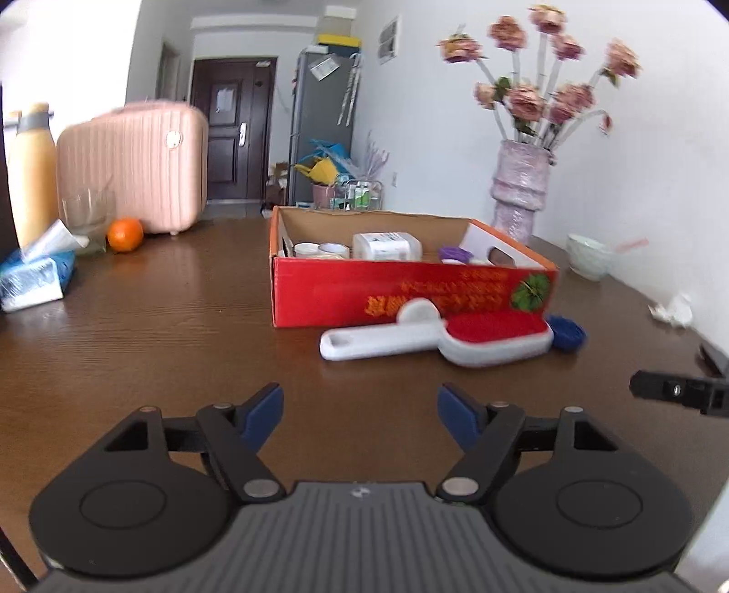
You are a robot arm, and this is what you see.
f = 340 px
- the point at (380, 112) behind the point at (400, 136) (depth): 29.6 cm
- the point at (637, 181) z distance from camera: 54.0 cm
- closer one (the point at (634, 270), the point at (411, 255)): the point at (411, 255)
